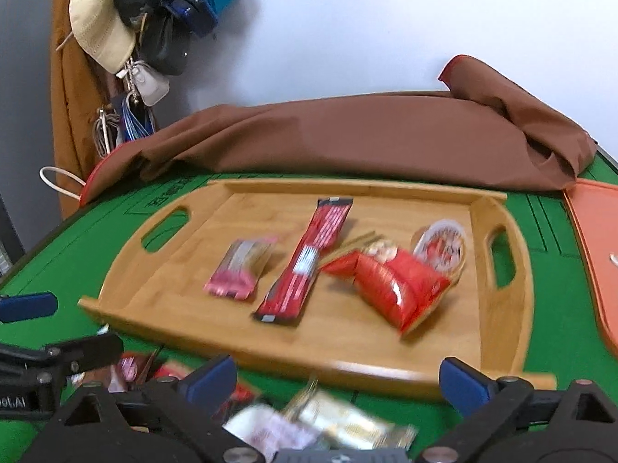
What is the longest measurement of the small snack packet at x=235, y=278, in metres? 0.056 metres, roughly.
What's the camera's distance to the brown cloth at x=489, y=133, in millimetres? Approximately 445 millimetres.
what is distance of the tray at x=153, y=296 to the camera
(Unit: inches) Depth: 10.8 inches.
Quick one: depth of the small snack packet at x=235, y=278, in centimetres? About 26.0 centimetres from the camera.
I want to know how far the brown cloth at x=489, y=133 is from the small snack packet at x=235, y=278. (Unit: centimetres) 41.4 centimetres
